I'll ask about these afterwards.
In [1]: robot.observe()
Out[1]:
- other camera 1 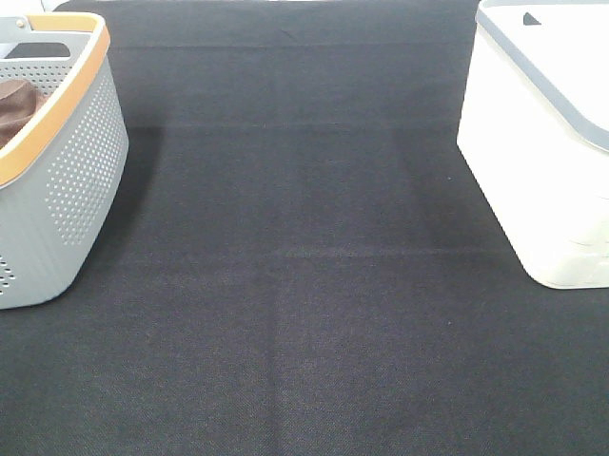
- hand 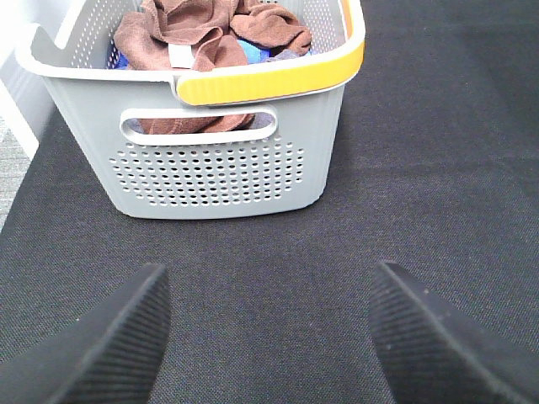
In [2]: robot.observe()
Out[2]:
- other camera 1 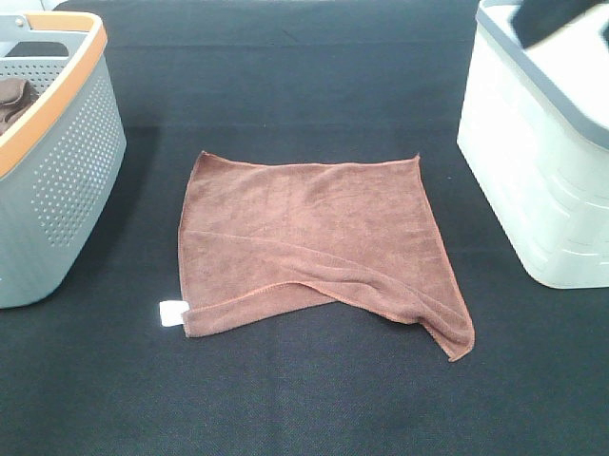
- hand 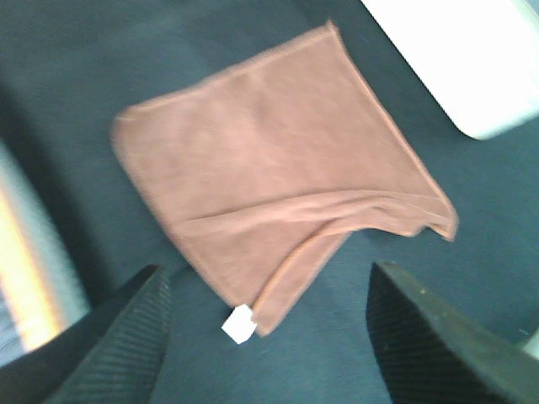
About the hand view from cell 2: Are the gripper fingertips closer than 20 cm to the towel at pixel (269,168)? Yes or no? no
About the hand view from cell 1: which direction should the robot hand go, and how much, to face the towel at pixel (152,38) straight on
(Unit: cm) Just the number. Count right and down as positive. -12.7, -5.8
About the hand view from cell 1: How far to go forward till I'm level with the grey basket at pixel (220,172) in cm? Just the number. 24.1
